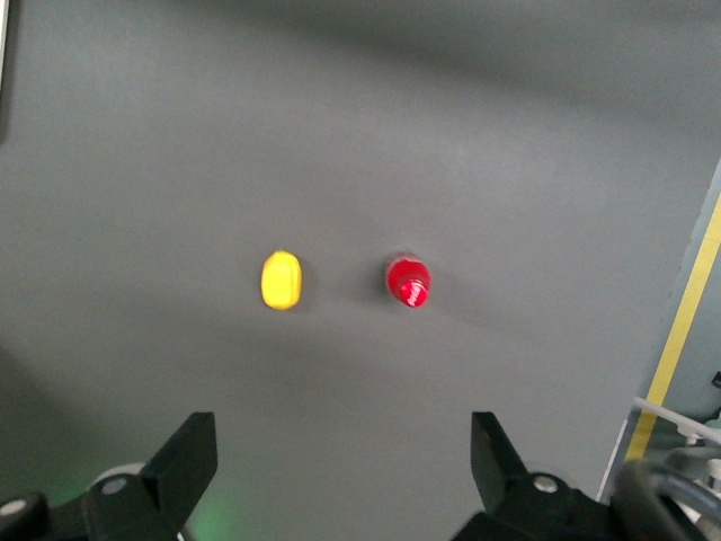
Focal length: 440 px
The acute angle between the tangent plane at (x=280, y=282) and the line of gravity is 83°.
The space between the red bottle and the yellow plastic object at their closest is 11 centimetres.
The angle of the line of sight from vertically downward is 8°.
